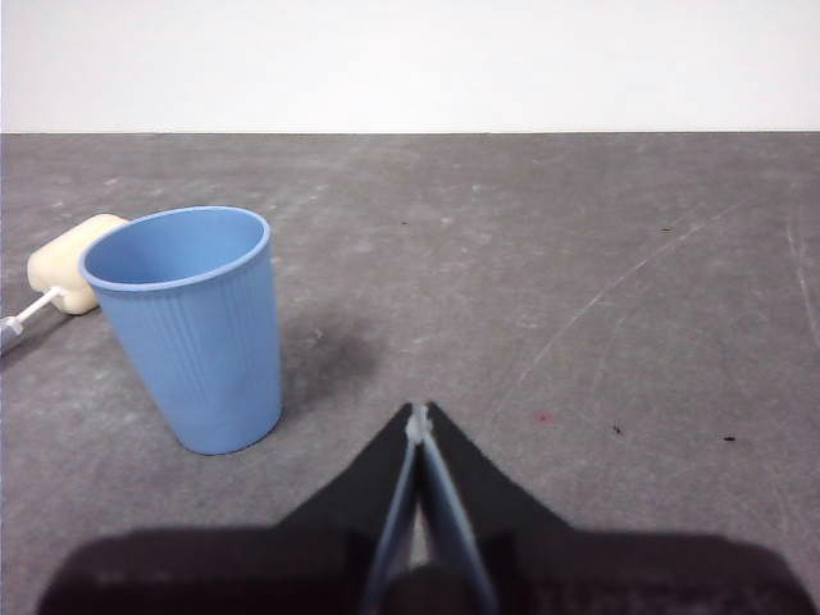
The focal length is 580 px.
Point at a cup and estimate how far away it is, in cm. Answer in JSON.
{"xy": [206, 381], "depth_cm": 26.1}
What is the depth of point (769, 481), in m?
0.260
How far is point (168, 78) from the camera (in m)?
0.765
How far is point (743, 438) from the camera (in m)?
0.282
